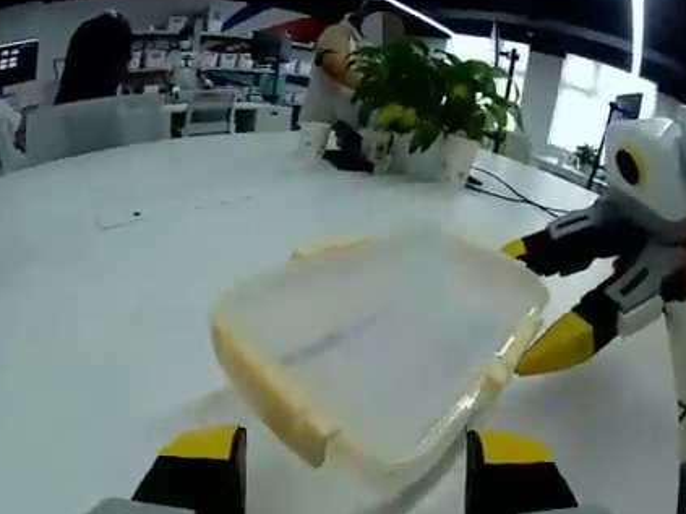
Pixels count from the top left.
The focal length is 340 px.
**Question:** Compare the depth of the surface at (268, 464) and the surface at (218, 33); which is closer to the camera?
**Answer:** The surface at (268, 464).

**Question:** Camera-to-surface at (185, 102) range (m)? A rough figure will do.
**Answer:** 2.7 m.

**Question:** is the surface at (544, 151) more distant from the lens than the surface at (130, 78)
**Answer:** Yep.

**Question:** Please tell me the depth of the surface at (532, 18) as seen from the camera. (in m) A rough figure will do.
**Answer:** 4.0 m.

**Question:** Let me know the depth of the surface at (571, 73). (in m) A rough figure will do.
**Answer:** 4.1 m.

**Question:** Determine the distance from the surface at (532, 18) to the surface at (268, 464). (in m) A rough figure will do.
**Answer:** 6.4 m.

**Question:** Estimate how far the surface at (544, 151) lies from the surface at (130, 78) in the physical scene. (in m) A rough figure will do.
**Answer:** 6.5 m.

